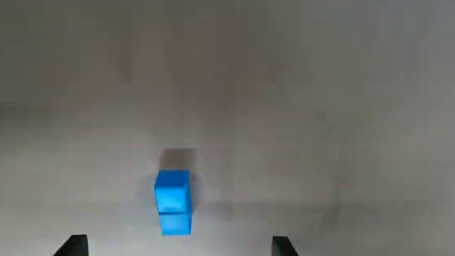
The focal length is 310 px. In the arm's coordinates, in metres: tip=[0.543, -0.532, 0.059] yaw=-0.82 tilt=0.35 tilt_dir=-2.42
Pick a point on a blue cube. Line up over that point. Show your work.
Blue cube: pixel (174, 201)
Going straight down, the gripper lands at: (186, 198)
Gap right in the picture ≈ -0.008 m
Gap up in the picture ≈ -0.002 m
Picture right, in the arm's axes = (cos(yaw), sin(yaw)) = (cos(-0.82), sin(-0.82)) = (0.682, -0.731)
Picture up, in the arm's axes = (-sin(yaw), cos(yaw)) = (0.731, 0.682)
Move = gap right × picture right + gap up × picture up = -0.008 × (0.682, -0.731) + (-0.002) × (0.731, 0.682) = (-0.007, 0.004) m
New position = tip + move = (0.543, -0.532) + (-0.007, 0.004) = (0.536, -0.528) m
Distance to move = √((-0.007)² + 0.004²) = 0.008 m
Lined up to begin with (within 0.02 m)? 0.008 < 0.02, so yes
